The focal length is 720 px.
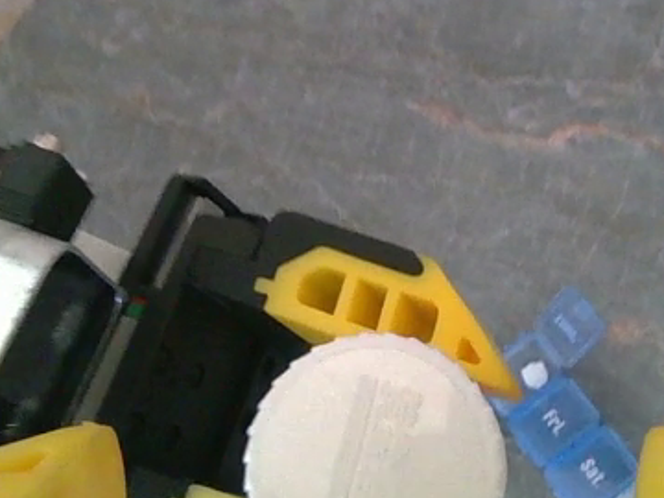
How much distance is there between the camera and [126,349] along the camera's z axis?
176 millimetres

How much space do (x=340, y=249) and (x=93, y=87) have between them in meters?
0.454

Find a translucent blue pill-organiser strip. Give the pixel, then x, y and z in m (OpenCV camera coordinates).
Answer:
(570,428), at (0.115, 0.086, 0.347)

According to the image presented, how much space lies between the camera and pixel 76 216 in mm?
151

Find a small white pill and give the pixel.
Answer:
(533, 373)

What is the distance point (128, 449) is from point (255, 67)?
37.3cm

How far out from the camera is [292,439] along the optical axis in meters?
0.117

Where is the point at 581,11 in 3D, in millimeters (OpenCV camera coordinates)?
(147, -139, 406)

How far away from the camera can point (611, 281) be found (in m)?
0.372

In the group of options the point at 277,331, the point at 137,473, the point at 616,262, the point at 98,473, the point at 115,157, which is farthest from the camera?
the point at 115,157

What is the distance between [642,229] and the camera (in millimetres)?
369

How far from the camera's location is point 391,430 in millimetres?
114

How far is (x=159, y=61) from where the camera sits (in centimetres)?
54.3

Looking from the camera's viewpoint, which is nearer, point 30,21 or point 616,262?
point 616,262

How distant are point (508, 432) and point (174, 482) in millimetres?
255

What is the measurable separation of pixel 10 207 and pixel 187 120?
39.7 centimetres

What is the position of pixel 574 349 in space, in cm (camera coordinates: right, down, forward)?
(11.6, 4.8, 34.1)

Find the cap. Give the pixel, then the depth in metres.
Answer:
(375,471), 0.113 metres

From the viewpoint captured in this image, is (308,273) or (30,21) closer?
(308,273)

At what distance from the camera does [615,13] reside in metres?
0.397
